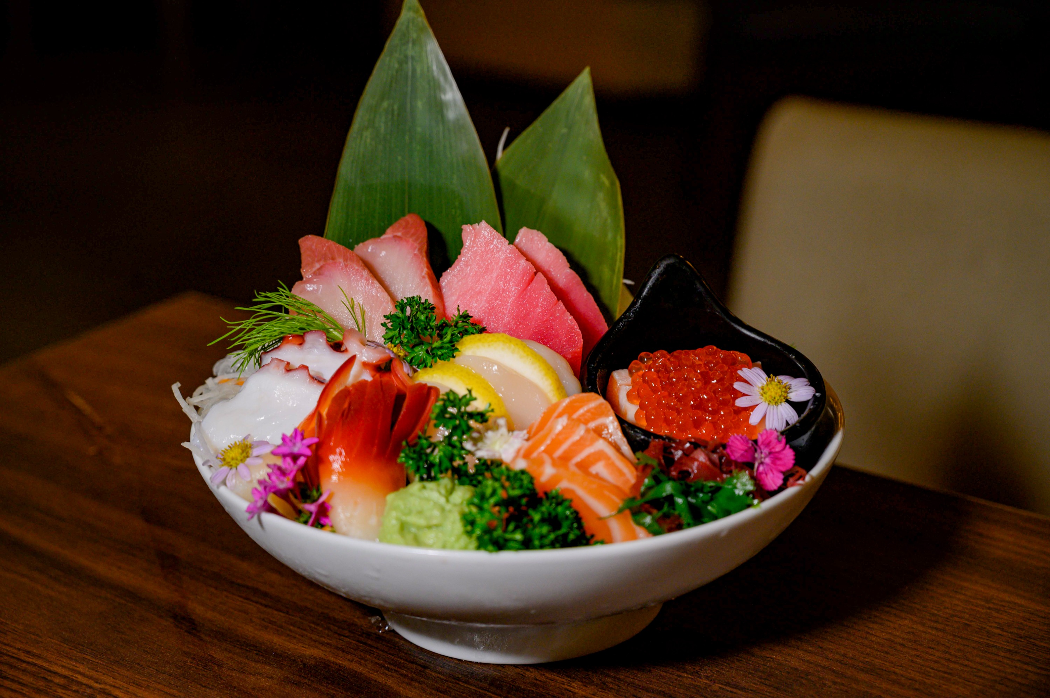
I'm trying to tell which is farther from the camera, the white ceramic bowl or the black ceramic dish.
Answer:
the black ceramic dish
